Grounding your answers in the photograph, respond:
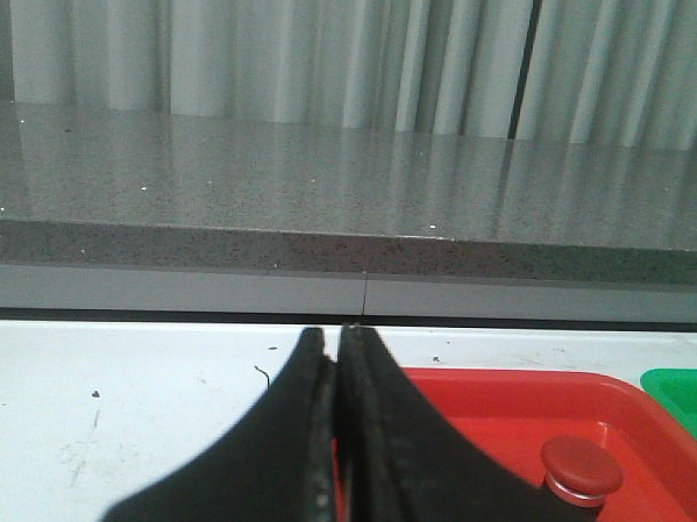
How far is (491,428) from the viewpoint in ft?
1.403

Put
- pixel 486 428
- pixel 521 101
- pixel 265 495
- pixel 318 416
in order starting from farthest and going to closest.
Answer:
pixel 521 101 > pixel 486 428 > pixel 318 416 > pixel 265 495

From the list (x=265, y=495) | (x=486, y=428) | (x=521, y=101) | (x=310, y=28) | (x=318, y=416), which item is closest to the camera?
(x=265, y=495)

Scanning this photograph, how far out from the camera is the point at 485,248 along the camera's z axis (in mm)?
540

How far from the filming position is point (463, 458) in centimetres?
7.2

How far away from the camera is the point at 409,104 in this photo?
39.44 inches

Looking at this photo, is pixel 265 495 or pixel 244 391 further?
pixel 244 391

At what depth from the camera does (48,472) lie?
0.354 m

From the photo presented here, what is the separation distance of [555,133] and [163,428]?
90.9cm

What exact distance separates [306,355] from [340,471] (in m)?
0.021

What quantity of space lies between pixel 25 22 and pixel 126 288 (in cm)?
67.2

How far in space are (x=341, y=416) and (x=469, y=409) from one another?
0.352 meters

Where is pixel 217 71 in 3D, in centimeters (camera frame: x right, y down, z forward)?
(-22.5, -32.4, 96.5)

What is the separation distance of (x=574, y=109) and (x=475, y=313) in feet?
2.077

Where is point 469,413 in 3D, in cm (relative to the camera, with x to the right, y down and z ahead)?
(9.0, 11.4, 43.5)

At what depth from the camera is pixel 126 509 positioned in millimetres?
59

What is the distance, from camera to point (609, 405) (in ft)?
1.453

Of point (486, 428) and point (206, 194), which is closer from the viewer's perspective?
point (486, 428)

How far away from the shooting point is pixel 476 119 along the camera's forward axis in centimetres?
106.2

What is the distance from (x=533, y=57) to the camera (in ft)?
3.328

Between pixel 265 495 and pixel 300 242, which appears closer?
pixel 265 495

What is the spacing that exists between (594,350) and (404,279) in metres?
0.193

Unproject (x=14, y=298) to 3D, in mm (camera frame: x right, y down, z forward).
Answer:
(-304, 34, 522)
